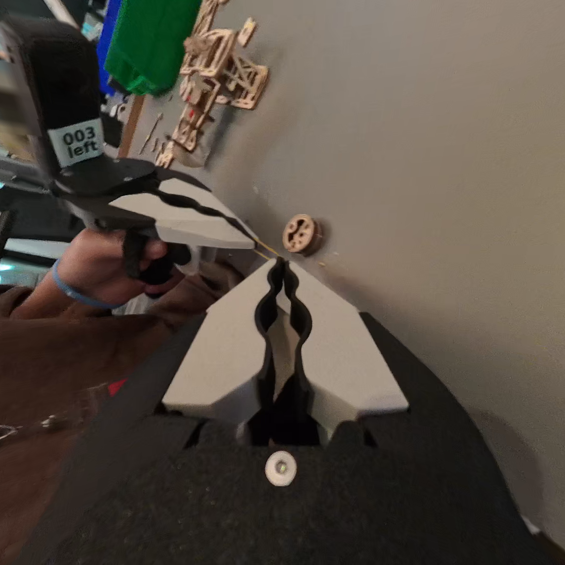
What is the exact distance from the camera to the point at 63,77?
6.67 inches

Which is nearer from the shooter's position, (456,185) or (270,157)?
(456,185)

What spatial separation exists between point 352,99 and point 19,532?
32.9 centimetres

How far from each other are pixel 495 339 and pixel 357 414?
2.69 inches

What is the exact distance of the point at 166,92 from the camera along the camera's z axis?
22.46 inches

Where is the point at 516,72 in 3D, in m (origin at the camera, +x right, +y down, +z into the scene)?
(0.096, -0.086, 0.108)

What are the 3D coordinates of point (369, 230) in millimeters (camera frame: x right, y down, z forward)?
(48, -28, 142)

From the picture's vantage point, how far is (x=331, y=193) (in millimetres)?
168

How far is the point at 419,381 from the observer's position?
69 mm

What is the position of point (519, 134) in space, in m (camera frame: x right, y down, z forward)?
(0.093, -0.058, 0.102)

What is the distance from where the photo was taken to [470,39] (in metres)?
0.125

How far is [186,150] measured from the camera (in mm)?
312

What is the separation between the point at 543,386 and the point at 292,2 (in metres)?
0.357

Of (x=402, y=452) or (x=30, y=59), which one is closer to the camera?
(x=402, y=452)

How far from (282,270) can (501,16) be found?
5.83 inches

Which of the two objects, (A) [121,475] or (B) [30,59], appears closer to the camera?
(A) [121,475]

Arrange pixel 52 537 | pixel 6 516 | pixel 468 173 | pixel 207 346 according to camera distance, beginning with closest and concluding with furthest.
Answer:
pixel 52 537, pixel 207 346, pixel 468 173, pixel 6 516

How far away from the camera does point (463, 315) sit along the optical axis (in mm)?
102

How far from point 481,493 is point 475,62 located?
6.53 inches

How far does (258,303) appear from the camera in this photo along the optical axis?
100 mm

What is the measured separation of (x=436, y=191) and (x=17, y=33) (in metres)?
0.234

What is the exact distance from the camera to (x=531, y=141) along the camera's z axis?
9.9 cm

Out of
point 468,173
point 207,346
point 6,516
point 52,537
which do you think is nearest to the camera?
point 52,537
